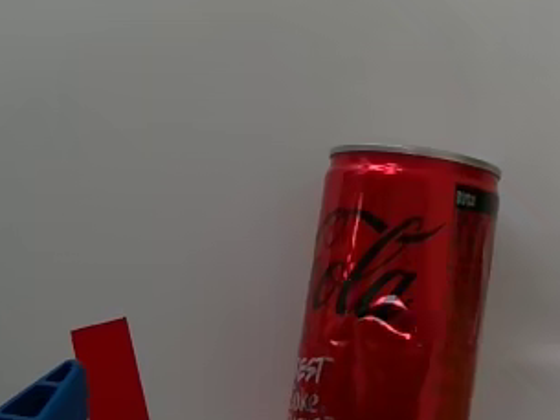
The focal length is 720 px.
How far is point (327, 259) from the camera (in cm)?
20.1
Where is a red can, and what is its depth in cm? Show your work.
Pixel: (390, 342)
Edges: (301, 335), (476, 356)
Size in pixels = sqrt((476 - 301)**2 + (356 - 335)**2) = 176 px
Real size ~ 4.9 cm
Depth = focal length * real size / size in pixels = 720 * 4.9 / 176 = 20.0 cm
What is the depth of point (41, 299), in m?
0.239
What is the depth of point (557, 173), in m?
0.248
